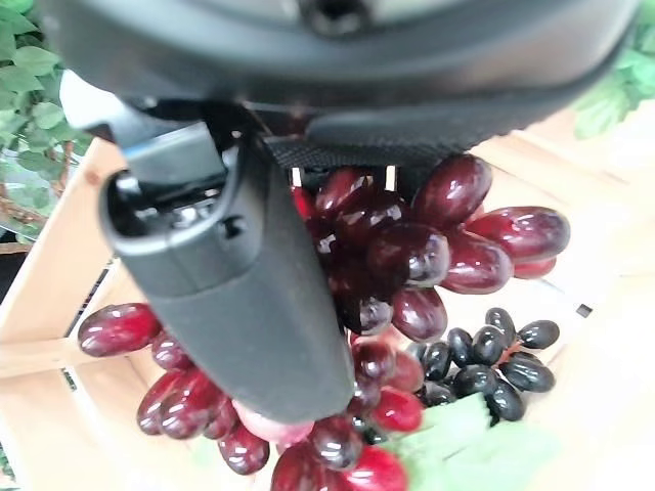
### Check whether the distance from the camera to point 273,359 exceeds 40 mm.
Yes

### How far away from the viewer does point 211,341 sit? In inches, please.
2.3 in

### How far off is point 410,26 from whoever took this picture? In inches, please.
1.5 in

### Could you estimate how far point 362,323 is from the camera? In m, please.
0.088 m

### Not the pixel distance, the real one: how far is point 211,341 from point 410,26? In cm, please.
6.0 cm

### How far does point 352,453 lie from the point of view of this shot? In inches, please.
3.9 in

